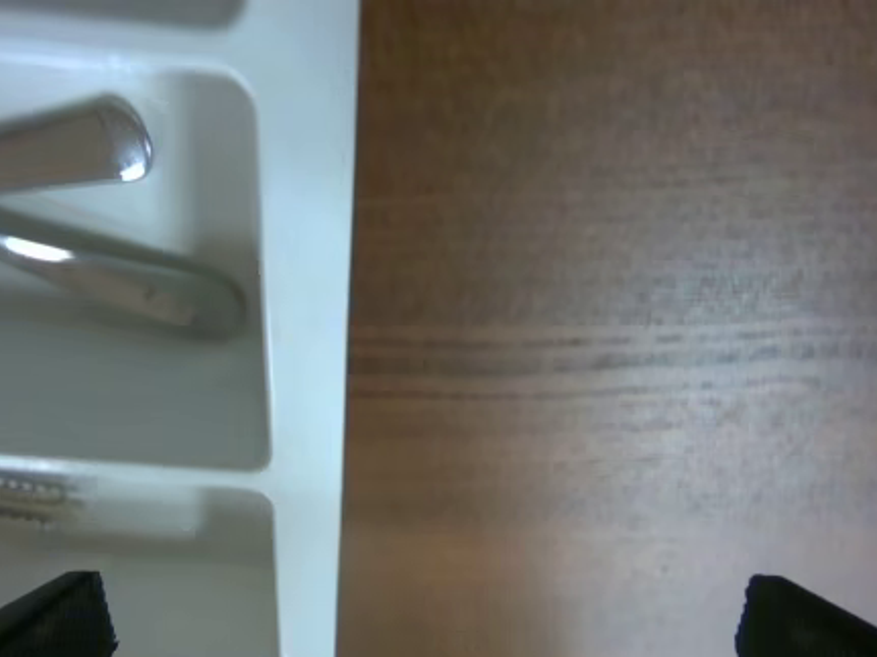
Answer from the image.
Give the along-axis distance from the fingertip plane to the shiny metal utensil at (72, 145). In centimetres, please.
approximately 10 cm
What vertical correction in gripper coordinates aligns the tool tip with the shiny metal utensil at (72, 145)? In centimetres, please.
5 cm up
